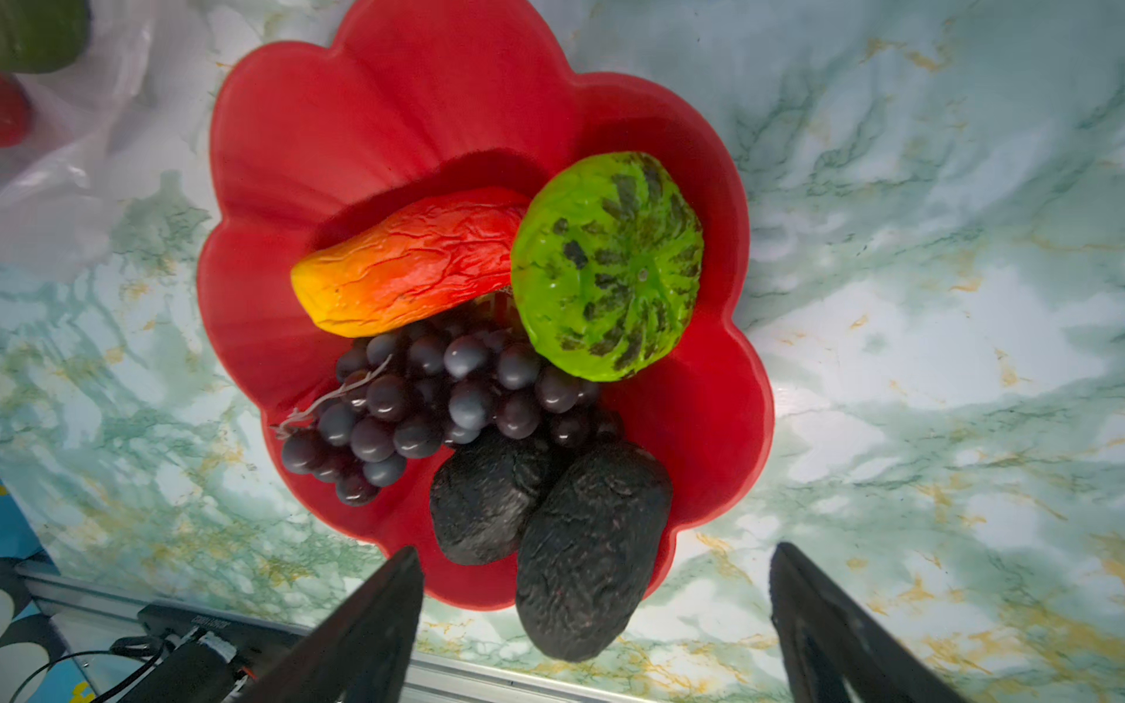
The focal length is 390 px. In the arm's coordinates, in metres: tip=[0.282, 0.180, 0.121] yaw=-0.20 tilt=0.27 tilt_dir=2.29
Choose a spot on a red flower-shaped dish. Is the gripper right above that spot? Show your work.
Red flower-shaped dish: at (365, 122)
Going straight down, the gripper lands at: (631, 392)
Offset right in the picture ≈ -0.109 m
Offset up in the picture ≈ 0.109 m
Picture right, in the arm's axes = (cos(yaw), sin(yaw)) = (cos(-0.20), sin(-0.20)) = (0.980, -0.199)
Picture up, in the arm's axes = (-sin(yaw), cos(yaw)) = (0.199, 0.980)
Move = offset right × picture right + offset up × picture up = -0.109 × (0.980, -0.199) + 0.109 × (0.199, 0.980) = (-0.085, 0.129) m
New position = tip + move = (0.282, 0.180) + (-0.085, 0.129) = (0.197, 0.309) m
Distance to move = √((-0.085)² + 0.129²) = 0.154 m
Lined up (within 0.02 m)? 0.154 ≥ 0.02, so no
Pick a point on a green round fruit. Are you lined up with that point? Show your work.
Green round fruit: at (608, 264)
Going straight down, the gripper lands at: (631, 392)
Offset right in the picture ≈ -0.003 m
Offset up in the picture ≈ 0.063 m
Picture right, in the arm's axes = (cos(yaw), sin(yaw)) = (cos(-0.20), sin(-0.20)) = (0.980, -0.199)
Picture up, in the arm's axes = (-sin(yaw), cos(yaw)) = (0.199, 0.980)
Move = offset right × picture right + offset up × picture up = -0.003 × (0.980, -0.199) + 0.063 × (0.199, 0.980) = (0.010, 0.062) m
New position = tip + move = (0.282, 0.180) + (0.010, 0.062) = (0.292, 0.242) m
Distance to move = √(0.010² + 0.062²) = 0.063 m
Lined up (within 0.02 m)? 0.063 ≥ 0.02, so no
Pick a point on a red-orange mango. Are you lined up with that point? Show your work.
Red-orange mango: at (413, 262)
Going straight down, the gripper lands at: (631, 392)
Offset right in the picture ≈ -0.086 m
Offset up in the picture ≈ 0.058 m
Picture right, in the arm's axes = (cos(yaw), sin(yaw)) = (cos(-0.20), sin(-0.20)) = (0.980, -0.199)
Picture up, in the arm's axes = (-sin(yaw), cos(yaw)) = (0.199, 0.980)
Move = offset right × picture right + offset up × picture up = -0.086 × (0.980, -0.199) + 0.058 × (0.199, 0.980) = (-0.073, 0.074) m
New position = tip + move = (0.282, 0.180) + (-0.073, 0.074) = (0.209, 0.254) m
Distance to move = √((-0.073)² + 0.074²) = 0.104 m
Lined up (within 0.02 m)? 0.104 ≥ 0.02, so no
